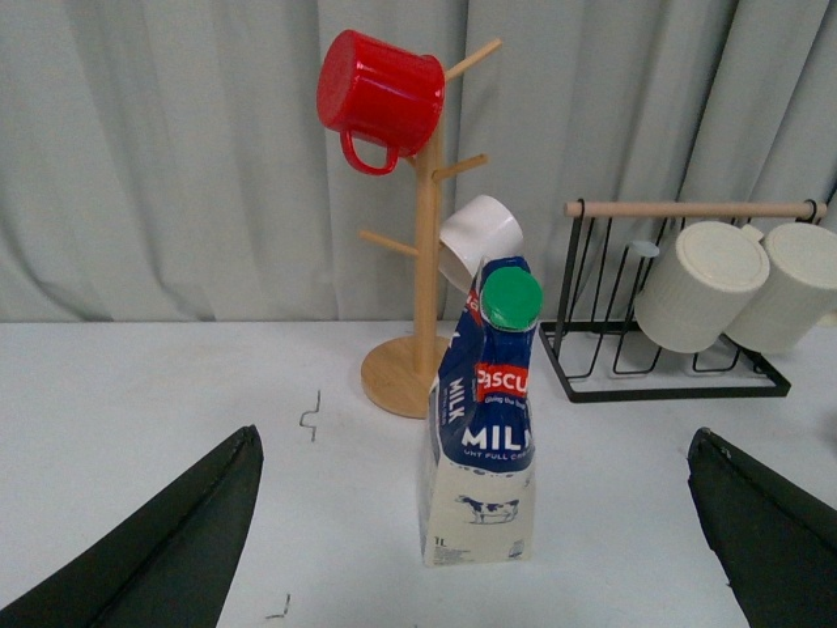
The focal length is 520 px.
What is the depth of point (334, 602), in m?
0.33
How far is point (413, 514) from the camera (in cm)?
39.4
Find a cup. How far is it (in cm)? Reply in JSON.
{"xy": [379, 90], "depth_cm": 34.5}
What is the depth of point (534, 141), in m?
0.49
